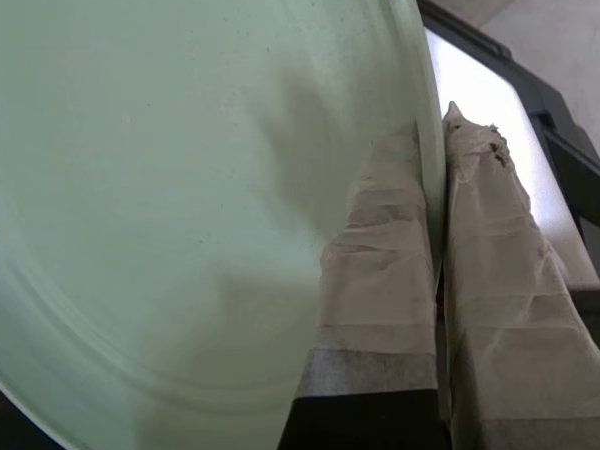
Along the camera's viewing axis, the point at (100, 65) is 188 millimetres out.
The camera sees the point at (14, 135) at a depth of 204 millimetres.
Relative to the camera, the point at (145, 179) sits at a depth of 198 millimetres.
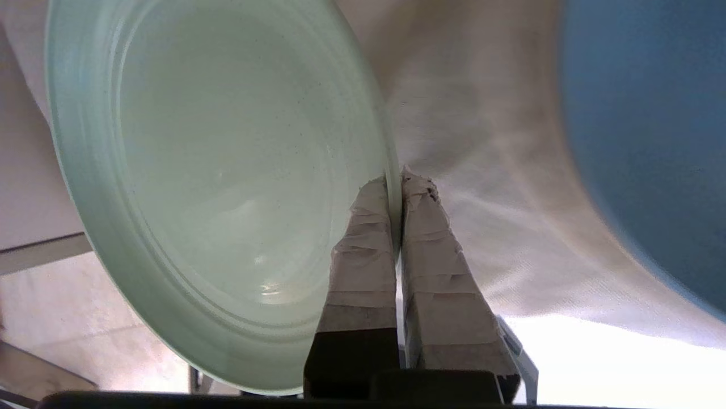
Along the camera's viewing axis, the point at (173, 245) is 209 millimetres out.
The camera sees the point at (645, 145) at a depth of 112 millimetres.
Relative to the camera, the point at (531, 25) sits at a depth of 122 millimetres.
